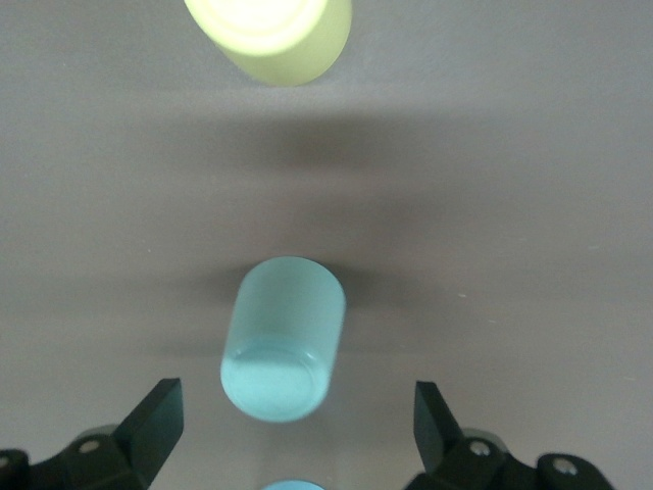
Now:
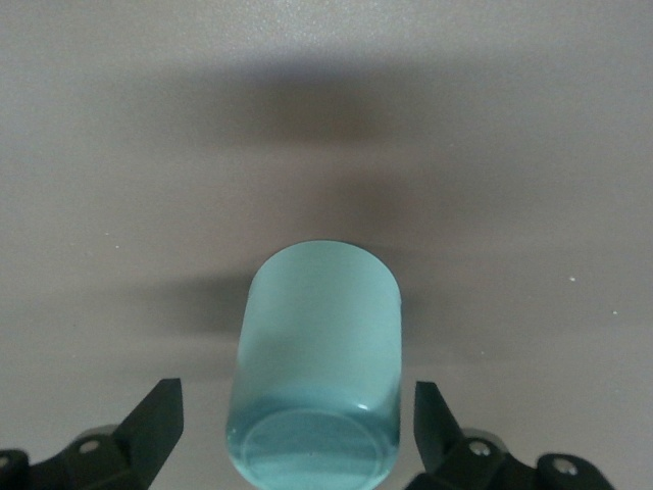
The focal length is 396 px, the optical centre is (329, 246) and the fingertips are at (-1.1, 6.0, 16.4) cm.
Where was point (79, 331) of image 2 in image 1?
[110, 311]
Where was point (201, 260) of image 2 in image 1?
[209, 261]
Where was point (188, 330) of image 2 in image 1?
[194, 312]
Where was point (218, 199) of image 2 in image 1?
[226, 217]
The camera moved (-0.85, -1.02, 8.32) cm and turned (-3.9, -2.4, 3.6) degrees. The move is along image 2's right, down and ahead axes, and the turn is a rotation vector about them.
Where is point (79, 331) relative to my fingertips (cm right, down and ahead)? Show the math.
In image 1: (110, 311)
Lens distortion: small
Without the rotation = (110, 311) rotated by (3.9, 2.4, -3.6) degrees = (137, 295)
Disparity in x = 137 - 79 = 58 px
Pixels from centre = 137 - 329 = -192 px
Depth = (focal length · move right - pixels from centre · move ahead) / disparity = (396 · (-0.85) - (-192) · 8.32) / 58 = (-336.6 - (-1597.44)) / 58 = 1260.84 / 58 = 21.7 cm
Right of the camera ≈ -13.9 cm
Down from the camera ≈ 4.7 cm
Offset = (right, down, depth) - fingertips = (-13.9, 4.7, 21.7) - (-1.1, 6.0, 16.4) = (-12.8, -1.3, 5.3) cm
Between the fingers? no
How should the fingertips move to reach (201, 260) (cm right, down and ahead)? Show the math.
In image 1: (209, 261)
Lens distortion: small
Without the rotation = (209, 261) rotated by (3.9, 2.4, -3.6) degrees = (227, 241)
Disparity in x = 227 - 201 = 26 px
Pixels from centre = 227 - 329 = -102 px
Depth = (focal length · move right - pixels from centre · move ahead) / disparity = (396 · (-0.85) - (-102) · 8.32) / 26 = (-336.6 - (-848.64)) / 26 = 512.04 / 26 = 19.7 cm
Right of the camera = (x - centre x) · depth / focal length = (201 - 329) · 19.7 / 396 = -6.4 cm
Down from the camera = (y - centre y) · depth / focal length = (260 - 246) · 19.7 / 396 = 0.7 cm
Offset = (right, down, depth) - fingertips = (-6.4, 0.7, 19.7) - (-1.1, 6.0, 16.4) = (-5.3, -5.3, 3.3) cm
Between the fingers? no
